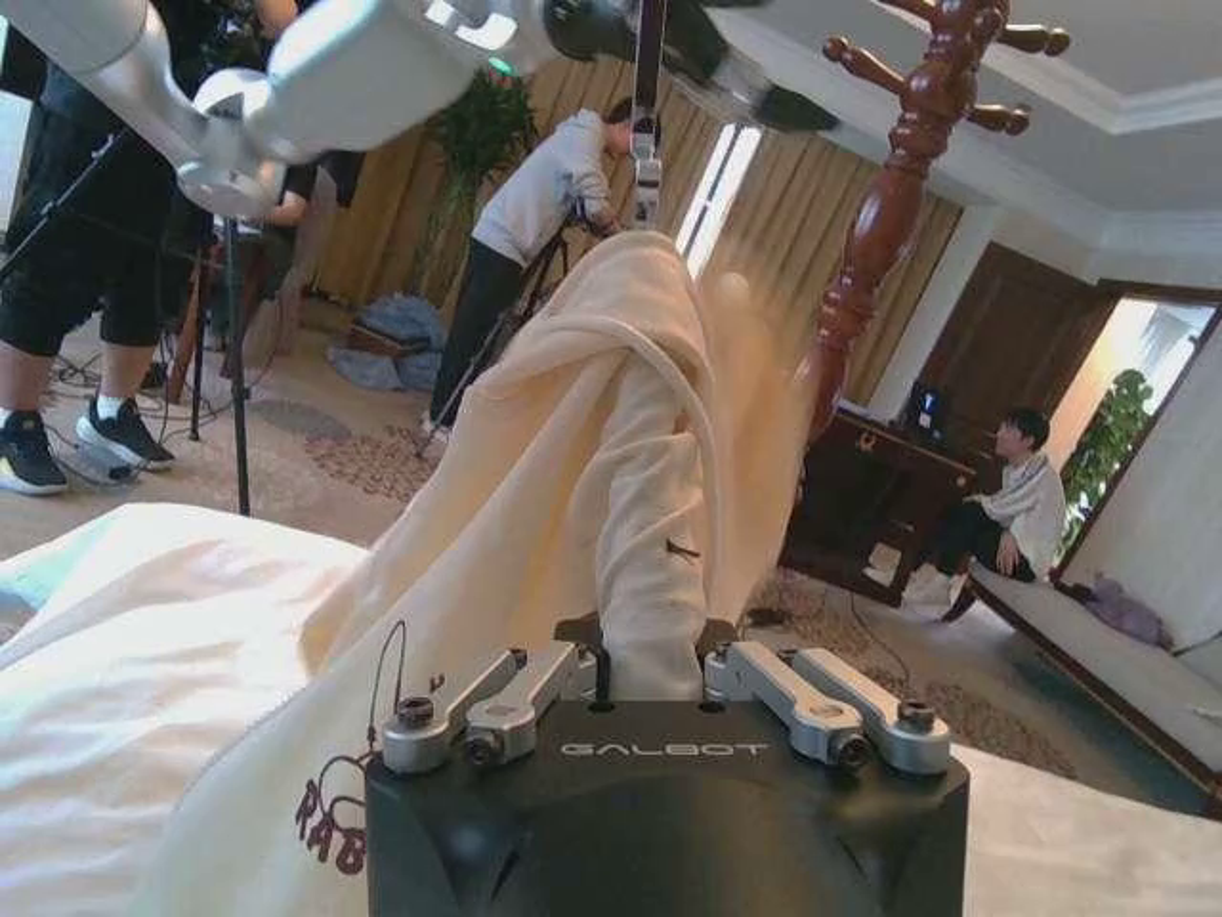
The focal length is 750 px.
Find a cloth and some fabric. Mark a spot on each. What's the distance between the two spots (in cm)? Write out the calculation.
Cloth: pixel (558, 176), depth ≈ 304.3 cm
Fabric: pixel (493, 277), depth ≈ 320.5 cm
Gap in the image plane ≈ 47.3 cm
Depth gap = 320.5 − 304.3 = 16.2 cm
Distance = √(gap in the image plane² + depth gap²) = √(47.3² + 16.2²) = 50.0 cm
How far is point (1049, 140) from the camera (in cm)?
396.7
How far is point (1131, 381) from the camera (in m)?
4.30
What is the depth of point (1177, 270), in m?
4.20
